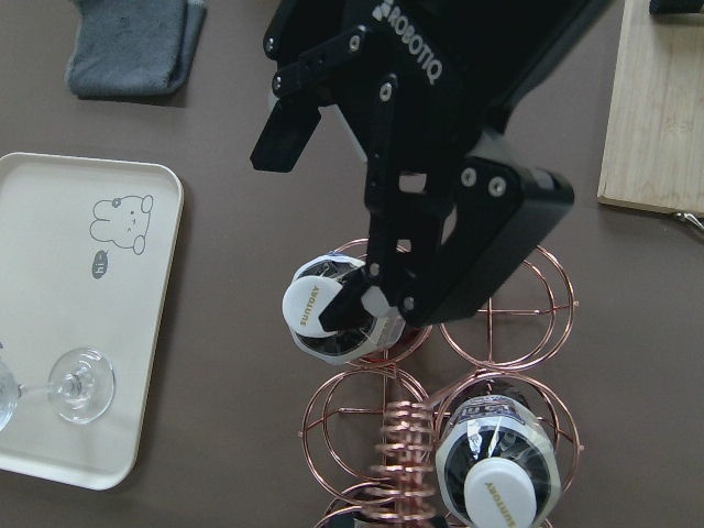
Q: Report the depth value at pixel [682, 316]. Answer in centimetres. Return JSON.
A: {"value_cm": 41.9}
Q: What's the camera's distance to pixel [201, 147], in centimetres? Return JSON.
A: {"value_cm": 50.6}
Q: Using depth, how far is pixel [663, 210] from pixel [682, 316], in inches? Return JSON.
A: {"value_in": 3.5}
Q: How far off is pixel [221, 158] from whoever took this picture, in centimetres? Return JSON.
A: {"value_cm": 50.1}
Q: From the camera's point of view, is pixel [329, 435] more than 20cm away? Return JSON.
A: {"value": true}
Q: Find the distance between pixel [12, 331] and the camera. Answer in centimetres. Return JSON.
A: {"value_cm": 50.5}
